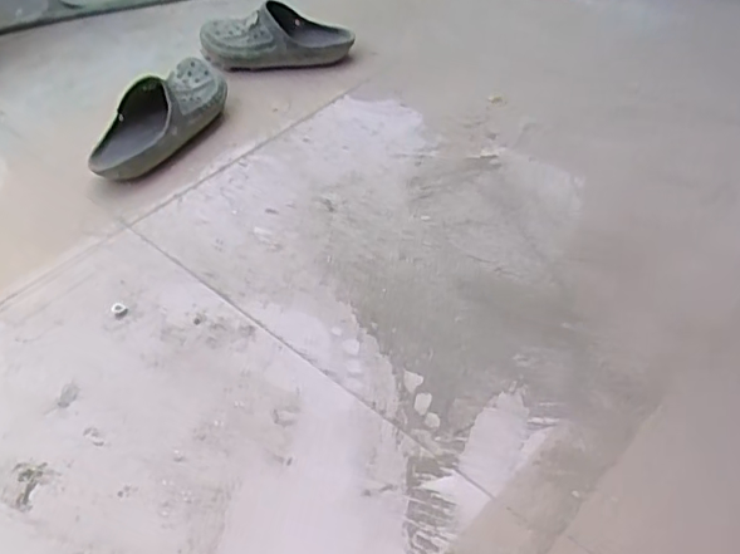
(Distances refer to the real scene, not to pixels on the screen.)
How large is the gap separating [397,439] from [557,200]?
354 millimetres

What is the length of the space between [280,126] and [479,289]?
15.52 inches

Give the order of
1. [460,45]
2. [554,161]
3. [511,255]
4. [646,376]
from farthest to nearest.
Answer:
1. [460,45]
2. [554,161]
3. [511,255]
4. [646,376]

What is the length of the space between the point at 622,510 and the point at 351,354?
0.268m

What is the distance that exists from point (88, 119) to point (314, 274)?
47.6cm

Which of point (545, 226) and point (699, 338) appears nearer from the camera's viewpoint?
point (699, 338)

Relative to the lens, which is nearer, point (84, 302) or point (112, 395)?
point (112, 395)

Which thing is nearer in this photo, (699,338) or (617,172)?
(699,338)

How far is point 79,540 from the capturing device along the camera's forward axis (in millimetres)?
560

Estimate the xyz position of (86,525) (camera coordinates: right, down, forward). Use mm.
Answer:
(-228, 199, 570)

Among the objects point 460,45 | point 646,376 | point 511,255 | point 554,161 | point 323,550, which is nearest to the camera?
point 323,550

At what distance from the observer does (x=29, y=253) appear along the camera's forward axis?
816mm

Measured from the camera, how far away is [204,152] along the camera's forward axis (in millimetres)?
934

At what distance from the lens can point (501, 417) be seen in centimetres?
60.4

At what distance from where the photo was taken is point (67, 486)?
0.596m

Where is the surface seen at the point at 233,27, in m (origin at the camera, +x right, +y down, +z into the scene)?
(-0.208, -0.380, 1.060)

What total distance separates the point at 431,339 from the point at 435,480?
148 mm

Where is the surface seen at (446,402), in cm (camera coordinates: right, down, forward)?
(6.8, 11.1, 62.0)

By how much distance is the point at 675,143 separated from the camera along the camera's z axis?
0.929 m

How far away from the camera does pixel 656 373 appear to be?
24.69 inches

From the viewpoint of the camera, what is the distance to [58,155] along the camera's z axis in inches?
37.31

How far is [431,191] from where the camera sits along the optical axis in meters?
0.826

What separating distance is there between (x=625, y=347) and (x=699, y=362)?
0.214ft
